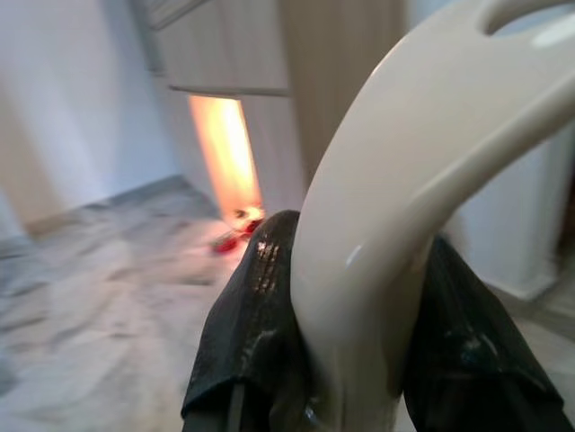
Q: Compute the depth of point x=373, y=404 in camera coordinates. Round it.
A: 0.07 meters
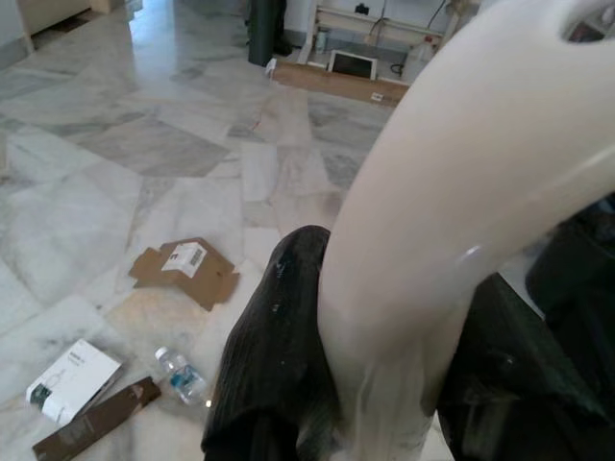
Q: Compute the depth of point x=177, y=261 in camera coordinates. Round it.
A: 0.91 meters
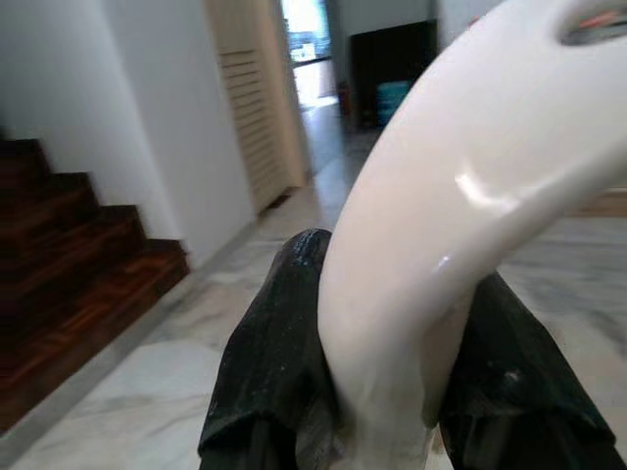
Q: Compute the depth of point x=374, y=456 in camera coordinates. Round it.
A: 0.07 meters
